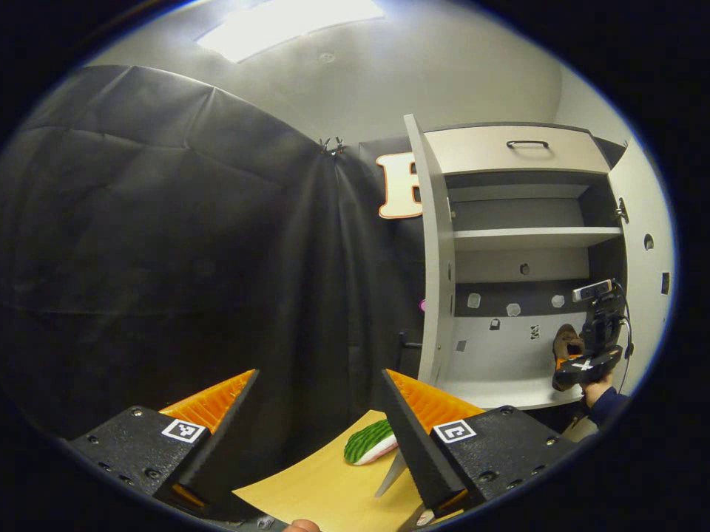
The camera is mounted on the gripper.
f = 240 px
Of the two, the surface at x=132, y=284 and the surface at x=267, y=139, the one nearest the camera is the surface at x=132, y=284.
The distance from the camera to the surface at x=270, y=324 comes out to 56.4cm.
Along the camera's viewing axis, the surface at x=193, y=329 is 37.2cm out.
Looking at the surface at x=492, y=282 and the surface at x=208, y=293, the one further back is the surface at x=492, y=282.
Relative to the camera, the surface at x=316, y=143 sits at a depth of 90.6cm.
